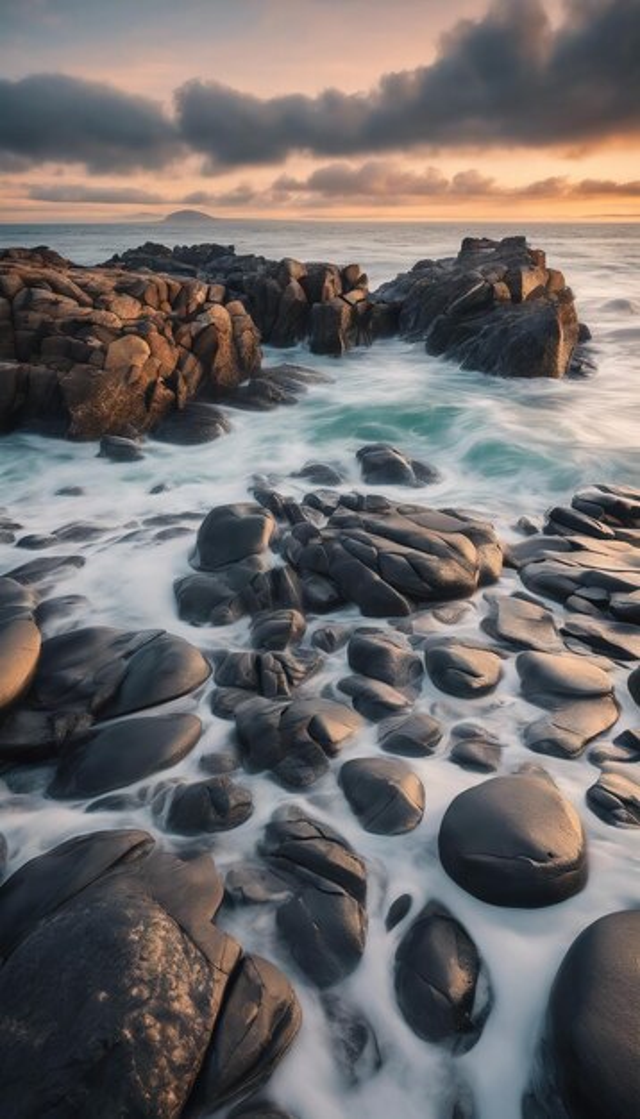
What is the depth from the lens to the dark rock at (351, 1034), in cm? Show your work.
Edges: (332, 993), (356, 1086)
Physical size across the line of sight ≈ 40.3 cm
Apparent size = √((356 - 332)² + (1086 - 993)²) = 96 px
Focal length ≈ 630 px
Depth = focal length · physical size / apparent size = 630 · 40.3 / 96 = 264.5 cm
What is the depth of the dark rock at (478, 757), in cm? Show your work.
Edges: (449, 754), (501, 754)
Physical size across the line of sight ≈ 33.3 cm
Apparent size = 501 - 449 = 52 px
Depth = focal length · physical size / apparent size = 630 · 33.3 / 52 = 403.4 cm
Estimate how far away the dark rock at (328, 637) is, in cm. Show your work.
Edges: (310, 639), (348, 639)
Physical size across the line of sight ≈ 32.8 cm
Apparent size = 348 - 310 = 38 px
Depth = focal length · physical size / apparent size = 630 · 32.8 / 38 = 543.8 cm
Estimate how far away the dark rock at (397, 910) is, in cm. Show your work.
Edges: (410, 895), (386, 930)
Physical size across the line of sight ≈ 21.2 cm
Apparent size = √((410 - 386)² + (930 - 895)²) = 42 px
Depth = focal length · physical size / apparent size = 630 · 21.2 / 42 = 318.0 cm
